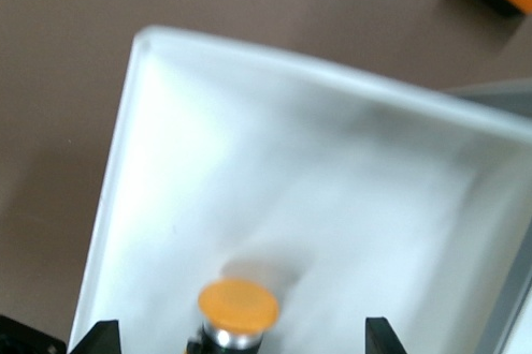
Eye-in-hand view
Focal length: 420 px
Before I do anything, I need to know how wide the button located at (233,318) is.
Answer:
3.0 centimetres
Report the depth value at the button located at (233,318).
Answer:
20.6 centimetres
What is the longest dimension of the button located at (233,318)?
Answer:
4.2 centimetres
